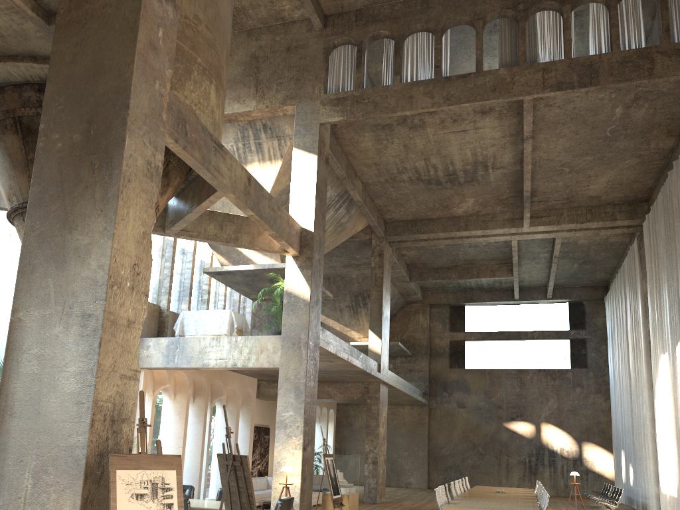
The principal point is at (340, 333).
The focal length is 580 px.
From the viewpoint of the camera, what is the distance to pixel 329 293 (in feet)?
57.7

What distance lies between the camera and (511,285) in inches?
1061

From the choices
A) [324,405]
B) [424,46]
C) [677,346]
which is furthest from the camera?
[324,405]

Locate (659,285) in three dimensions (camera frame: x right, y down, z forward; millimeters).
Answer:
(8597, -1312, 15724)

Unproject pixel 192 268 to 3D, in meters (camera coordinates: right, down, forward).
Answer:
(-4.11, -1.82, 16.23)

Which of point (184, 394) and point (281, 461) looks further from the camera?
point (184, 394)

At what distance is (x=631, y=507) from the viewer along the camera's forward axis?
2145cm

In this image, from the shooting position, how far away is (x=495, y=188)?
17.2 metres

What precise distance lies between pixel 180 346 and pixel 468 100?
825 cm

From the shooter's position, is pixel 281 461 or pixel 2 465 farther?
pixel 281 461

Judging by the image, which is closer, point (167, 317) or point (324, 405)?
point (167, 317)

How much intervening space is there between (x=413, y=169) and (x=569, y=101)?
4.54m

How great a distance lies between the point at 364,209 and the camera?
1774cm

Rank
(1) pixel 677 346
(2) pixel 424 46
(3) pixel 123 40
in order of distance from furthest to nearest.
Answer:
1. (1) pixel 677 346
2. (2) pixel 424 46
3. (3) pixel 123 40

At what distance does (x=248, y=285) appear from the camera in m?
16.8

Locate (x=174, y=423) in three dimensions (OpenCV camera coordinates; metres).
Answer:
(-4.38, 2.37, 15.44)

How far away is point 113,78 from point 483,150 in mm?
11189

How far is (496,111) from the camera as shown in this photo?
13.3 m

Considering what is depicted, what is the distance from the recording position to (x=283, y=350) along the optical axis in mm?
12227

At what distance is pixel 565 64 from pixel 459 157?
409cm

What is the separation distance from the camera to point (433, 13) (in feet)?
41.9

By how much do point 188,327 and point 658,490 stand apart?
14039mm

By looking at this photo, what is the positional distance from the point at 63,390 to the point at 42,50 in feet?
15.7
